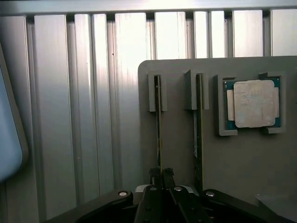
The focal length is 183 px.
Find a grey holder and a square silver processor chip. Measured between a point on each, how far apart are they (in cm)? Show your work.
Grey holder: pixel (241, 158), depth: about 18.3 cm
Square silver processor chip: pixel (254, 103), depth: about 16.6 cm
Offset in the image plane: about 5.4 cm
Depth offset = 18.3 - 16.6 = 1.7 cm
Distance = sqrt(offset in the image plane^2 + depth offset^2) = sqrt(5.4^2 + 1.7^2) = 5.7 cm
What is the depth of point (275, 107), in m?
0.168
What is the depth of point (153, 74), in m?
0.157
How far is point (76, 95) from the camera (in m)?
0.185
